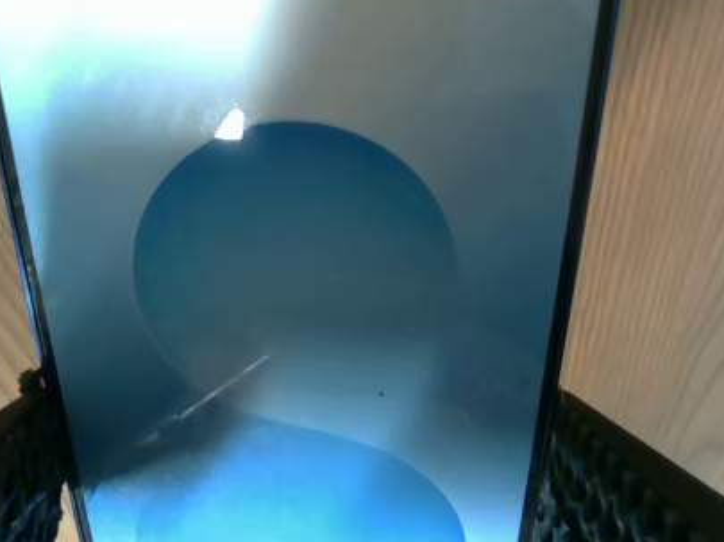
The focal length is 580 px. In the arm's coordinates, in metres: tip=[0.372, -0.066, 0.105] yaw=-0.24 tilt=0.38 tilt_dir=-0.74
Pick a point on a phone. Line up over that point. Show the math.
Phone: pixel (294, 76)
Going straight down, the gripper lands at: (299, 426)
Offset right in the picture: about 0.003 m
Offset up in the picture: about 0.056 m
Picture right, in the arm's axes = (cos(yaw), sin(yaw)) = (cos(-0.24), sin(-0.24)) = (0.971, -0.238)
Picture up, in the arm's axes = (-sin(yaw), cos(yaw)) = (0.238, 0.971)
Move = offset right * picture right + offset up * picture up = 0.003 * (0.971, -0.238) + 0.056 * (0.238, 0.971) = (0.016, 0.054) m
New position = tip + move = (0.372, -0.066) + (0.016, 0.054) = (0.388, -0.012) m
Length of the move = sqrt(0.016^2 + 0.054^2) = 0.056 m
Lined up before the move (within 0.02 m)? 0.056 >= 0.02, so no
